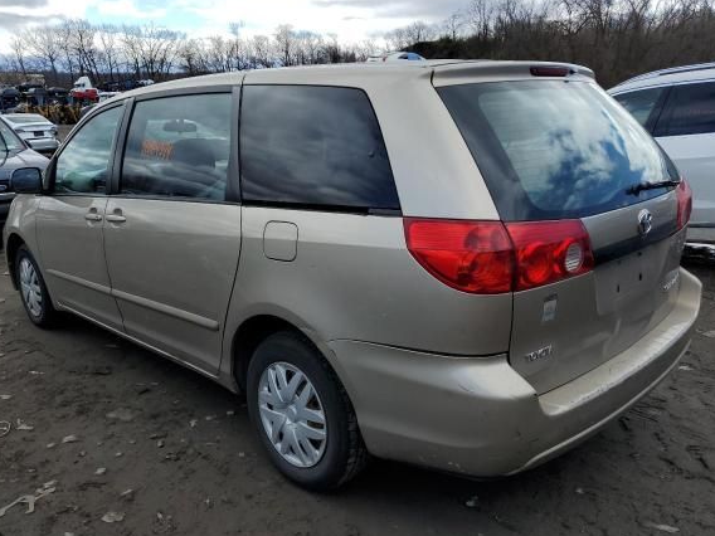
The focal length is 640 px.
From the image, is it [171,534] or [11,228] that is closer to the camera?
[171,534]

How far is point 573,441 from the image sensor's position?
2.28m

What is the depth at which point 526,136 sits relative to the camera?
235cm

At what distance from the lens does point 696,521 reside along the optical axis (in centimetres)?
251

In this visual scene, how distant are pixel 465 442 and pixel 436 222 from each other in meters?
0.75

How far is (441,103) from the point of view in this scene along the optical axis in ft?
7.41

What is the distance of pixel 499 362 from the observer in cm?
211

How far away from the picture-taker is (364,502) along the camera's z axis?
8.86 feet

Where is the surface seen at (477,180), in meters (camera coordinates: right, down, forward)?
(0.40, -0.29, 2.13)

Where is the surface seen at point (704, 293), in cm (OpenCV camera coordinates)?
(284, 21, 525)

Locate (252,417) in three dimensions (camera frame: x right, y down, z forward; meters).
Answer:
(-0.49, 0.70, 2.98)

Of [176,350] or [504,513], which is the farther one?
[176,350]

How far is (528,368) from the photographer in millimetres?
2178

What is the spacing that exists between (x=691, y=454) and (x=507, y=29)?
129ft

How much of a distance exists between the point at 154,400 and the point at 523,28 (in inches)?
1528

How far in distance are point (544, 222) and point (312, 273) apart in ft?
2.81

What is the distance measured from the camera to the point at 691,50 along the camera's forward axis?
31574 mm

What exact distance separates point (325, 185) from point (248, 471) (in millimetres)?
1420

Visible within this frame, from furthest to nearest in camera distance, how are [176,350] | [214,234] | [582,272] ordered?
[176,350]
[214,234]
[582,272]

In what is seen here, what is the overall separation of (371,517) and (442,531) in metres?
0.29

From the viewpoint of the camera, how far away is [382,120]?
7.69 ft

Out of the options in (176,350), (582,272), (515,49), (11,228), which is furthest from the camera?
(515,49)

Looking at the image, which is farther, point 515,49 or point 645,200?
point 515,49
